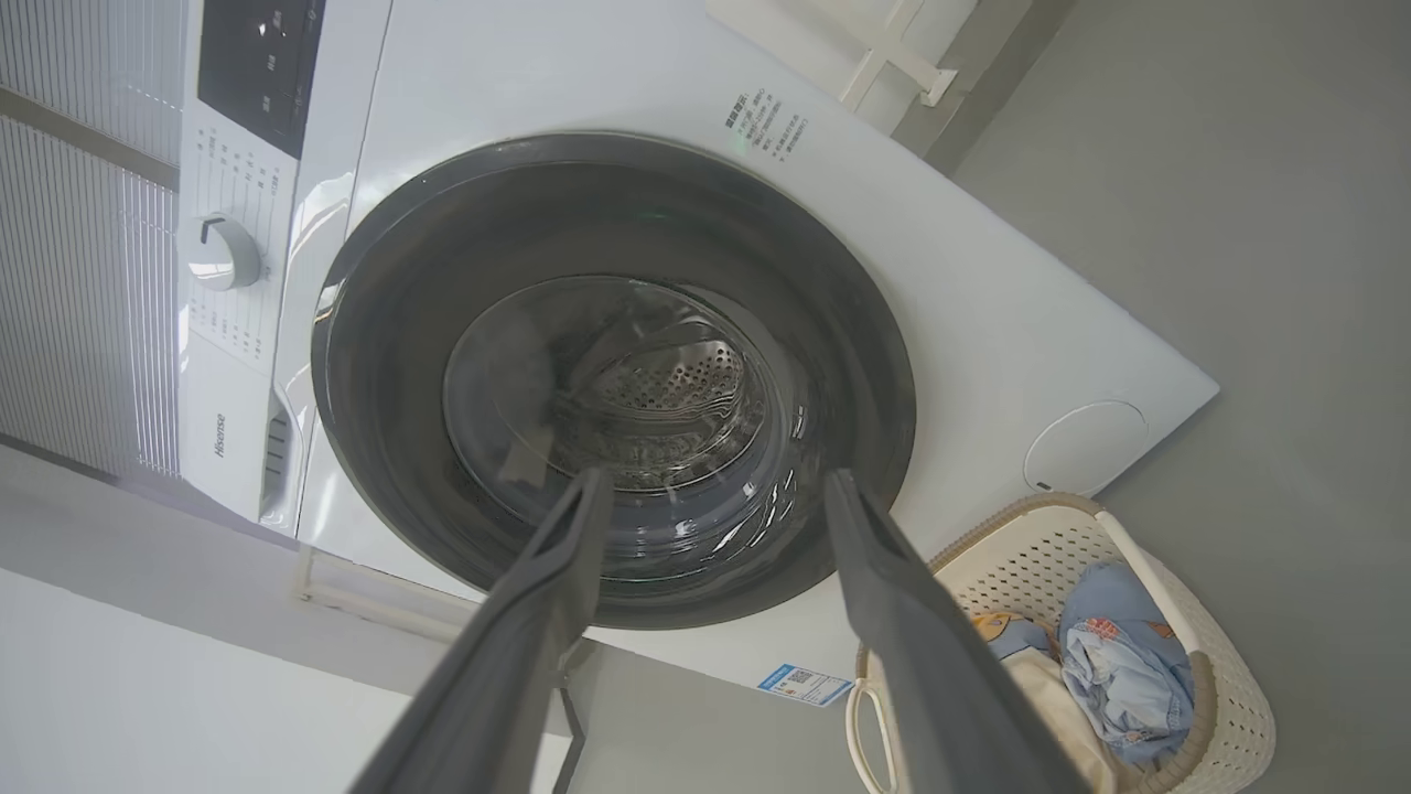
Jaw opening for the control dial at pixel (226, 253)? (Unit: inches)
2.1 in
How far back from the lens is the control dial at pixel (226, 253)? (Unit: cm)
38.4 cm
